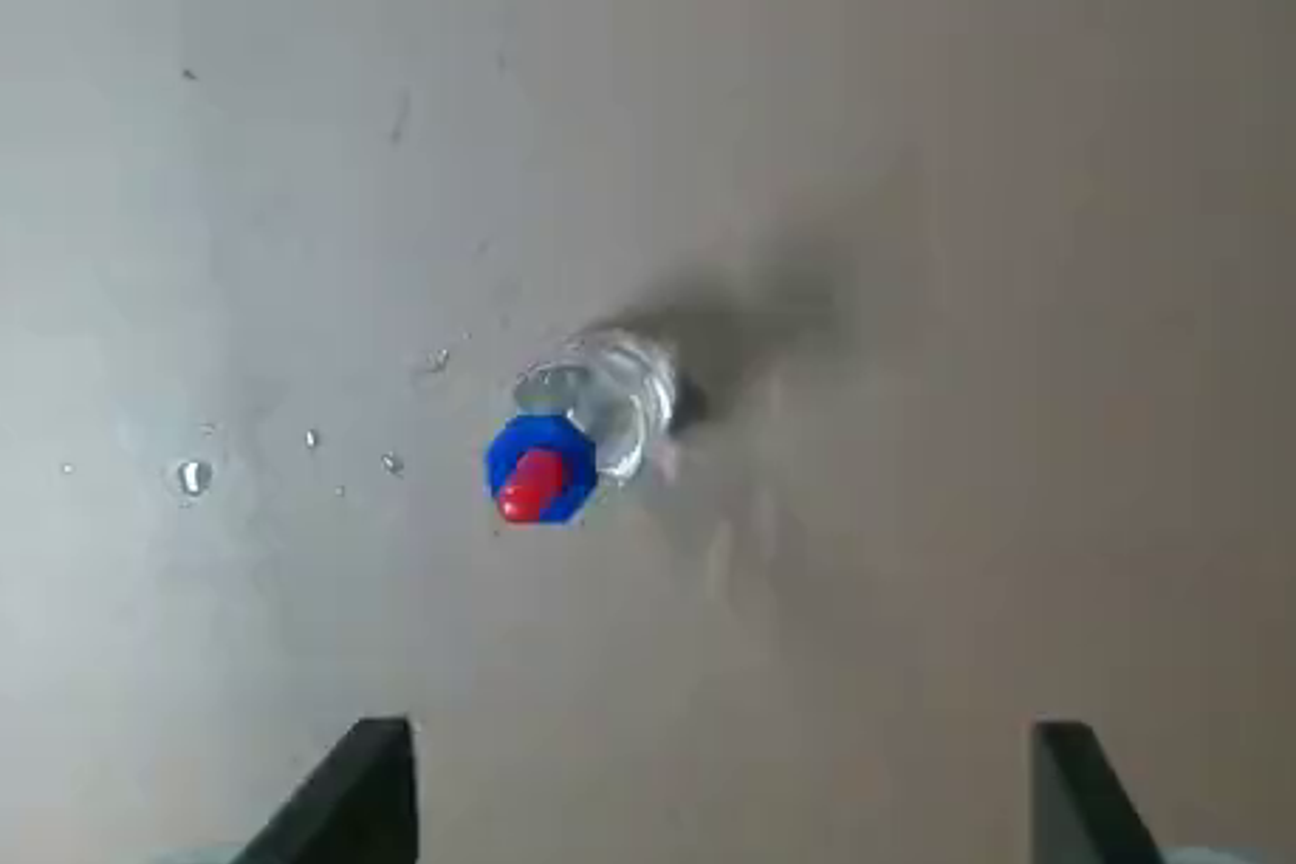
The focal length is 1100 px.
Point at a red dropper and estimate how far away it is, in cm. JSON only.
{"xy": [540, 478], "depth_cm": 33.7}
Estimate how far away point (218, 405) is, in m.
0.46
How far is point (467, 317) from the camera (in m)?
0.44
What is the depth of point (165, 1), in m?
0.42
